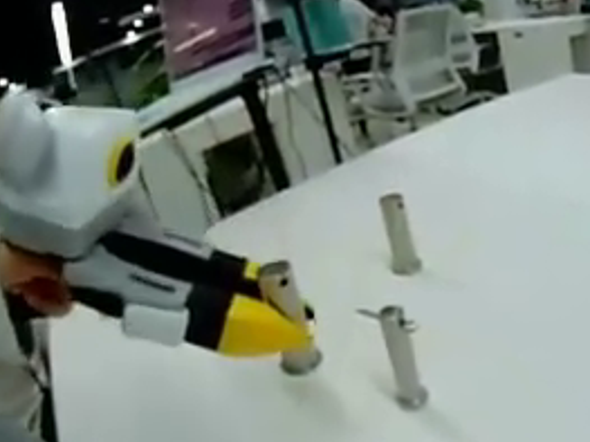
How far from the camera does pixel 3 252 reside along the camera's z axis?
0.725 feet

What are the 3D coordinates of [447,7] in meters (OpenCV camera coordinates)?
(0.795, -1.182, 2.320)

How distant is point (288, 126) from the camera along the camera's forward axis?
2.167m

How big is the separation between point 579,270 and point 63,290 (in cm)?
34.4

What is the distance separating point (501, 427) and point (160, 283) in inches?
7.44

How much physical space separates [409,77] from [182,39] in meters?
1.741

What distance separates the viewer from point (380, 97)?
255.3 cm

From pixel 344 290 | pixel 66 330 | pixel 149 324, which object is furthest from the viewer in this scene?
pixel 66 330

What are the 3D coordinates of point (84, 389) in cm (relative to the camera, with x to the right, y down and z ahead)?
(-18.6, 14.0, 36.7)

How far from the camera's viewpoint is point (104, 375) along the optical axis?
37.6 centimetres

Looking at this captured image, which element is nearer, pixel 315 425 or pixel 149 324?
pixel 149 324

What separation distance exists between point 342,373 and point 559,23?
361.5 centimetres

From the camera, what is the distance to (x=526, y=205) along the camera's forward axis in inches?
16.92

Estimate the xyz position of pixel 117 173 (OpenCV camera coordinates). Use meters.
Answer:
(-0.089, -0.025, 0.229)

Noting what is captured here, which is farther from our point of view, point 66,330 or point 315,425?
point 66,330

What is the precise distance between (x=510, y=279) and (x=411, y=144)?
0.431 metres

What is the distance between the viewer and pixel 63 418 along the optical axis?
33.4cm

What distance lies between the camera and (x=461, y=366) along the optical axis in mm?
263

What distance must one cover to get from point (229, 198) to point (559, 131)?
6.886 ft

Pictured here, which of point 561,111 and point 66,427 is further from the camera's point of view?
point 561,111

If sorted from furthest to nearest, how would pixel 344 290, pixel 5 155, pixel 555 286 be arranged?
pixel 344 290 > pixel 555 286 > pixel 5 155

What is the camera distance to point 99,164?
8.46 inches

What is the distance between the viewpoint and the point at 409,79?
2384 millimetres
